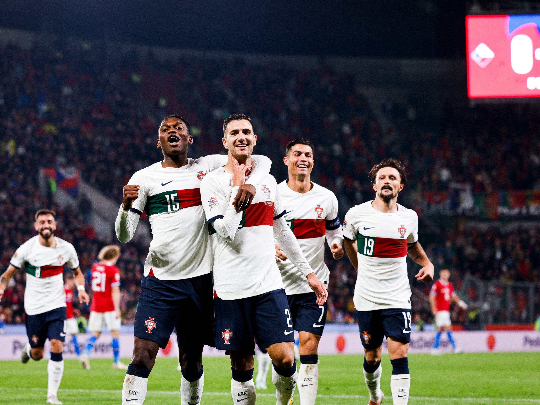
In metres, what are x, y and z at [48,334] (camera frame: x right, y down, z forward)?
(-3.15, 1.88, 13.88)

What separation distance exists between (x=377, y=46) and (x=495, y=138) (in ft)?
24.9

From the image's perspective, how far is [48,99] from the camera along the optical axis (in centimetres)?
3783

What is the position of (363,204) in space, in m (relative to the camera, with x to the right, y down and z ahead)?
(0.99, 0.02, 10.52)

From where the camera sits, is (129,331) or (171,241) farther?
(129,331)

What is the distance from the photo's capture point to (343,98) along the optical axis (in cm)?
4606

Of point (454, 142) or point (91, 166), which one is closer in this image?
point (91, 166)

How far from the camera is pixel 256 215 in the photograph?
25.9 feet

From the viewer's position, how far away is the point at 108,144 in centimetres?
3759

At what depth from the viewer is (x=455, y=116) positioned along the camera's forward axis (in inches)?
1830

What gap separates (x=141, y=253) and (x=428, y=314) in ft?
35.8

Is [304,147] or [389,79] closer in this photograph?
[304,147]

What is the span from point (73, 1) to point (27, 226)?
1226 centimetres

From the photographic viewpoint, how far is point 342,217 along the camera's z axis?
42.4m

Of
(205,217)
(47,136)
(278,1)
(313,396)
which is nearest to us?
(205,217)

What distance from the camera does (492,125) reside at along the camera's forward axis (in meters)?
45.6

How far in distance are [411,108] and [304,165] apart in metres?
37.4

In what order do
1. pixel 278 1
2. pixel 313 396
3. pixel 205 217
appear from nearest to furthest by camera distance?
pixel 205 217 < pixel 313 396 < pixel 278 1

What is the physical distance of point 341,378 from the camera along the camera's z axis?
18.9 metres

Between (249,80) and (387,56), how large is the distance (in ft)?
26.8

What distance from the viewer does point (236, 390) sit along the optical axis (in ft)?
26.1

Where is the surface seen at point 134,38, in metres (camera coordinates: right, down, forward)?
(-6.13, -7.41, 44.16)

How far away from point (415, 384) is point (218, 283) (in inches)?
406
